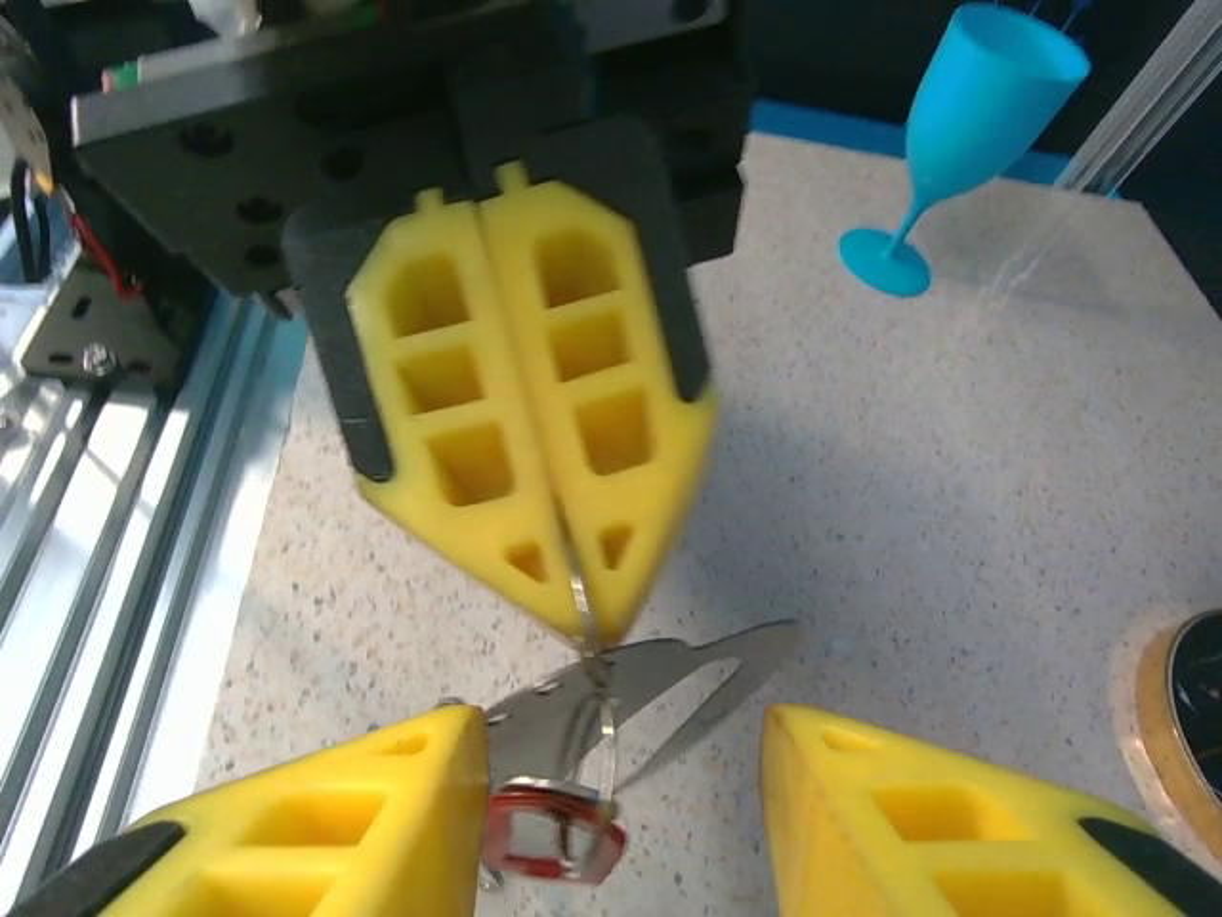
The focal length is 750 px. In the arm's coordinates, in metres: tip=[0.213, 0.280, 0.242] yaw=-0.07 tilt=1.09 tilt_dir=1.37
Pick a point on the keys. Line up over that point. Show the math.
Keys: pixel (552, 835)
Going straight down, the gripper lands at: (589, 784)
Error right in the picture ≈ -0.004 m
Error up in the picture ≈ -0.006 m
Picture right, in the arm's axes = (cos(yaw), sin(yaw)) = (cos(-0.07), sin(-0.07)) = (0.998, -0.070)
Picture up, in the arm's axes = (-sin(yaw), cos(yaw)) = (0.070, 0.998)
Move = error right × picture right + error up × picture up = -0.004 × (0.998, -0.070) + (-0.006) × (0.070, 0.998) = (-0.004, -0.006) m
Target = tip + move = (0.213, 0.280) + (-0.004, -0.006) = (0.209, 0.274) m
Length of the move = √((-0.004)² + (-0.006)²) = 0.007 m
Lined up before moving (within 0.02 m)? 0.007 < 0.02, so yes
